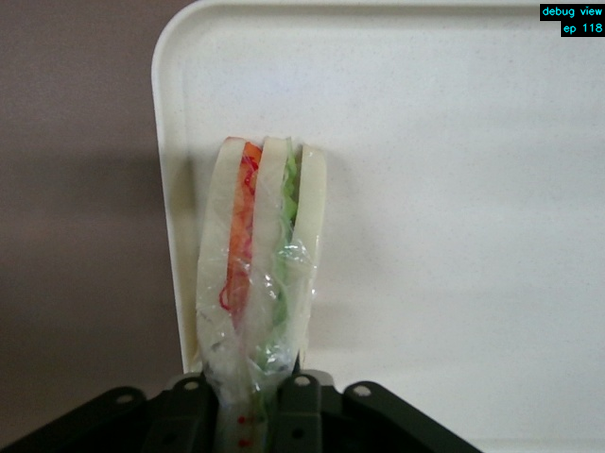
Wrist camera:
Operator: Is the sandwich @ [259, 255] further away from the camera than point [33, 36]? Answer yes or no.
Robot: no
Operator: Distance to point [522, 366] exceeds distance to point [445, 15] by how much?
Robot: ~5.4 centimeters
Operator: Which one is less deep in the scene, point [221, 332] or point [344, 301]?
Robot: point [221, 332]
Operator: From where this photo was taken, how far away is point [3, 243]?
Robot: ~19.9 centimeters
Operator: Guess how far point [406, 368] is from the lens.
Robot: ~22.2 centimeters
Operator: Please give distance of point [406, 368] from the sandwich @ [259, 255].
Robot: ~14.2 centimeters
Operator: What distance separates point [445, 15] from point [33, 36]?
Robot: ~19.2 centimeters
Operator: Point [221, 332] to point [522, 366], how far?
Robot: ~19.7 centimeters
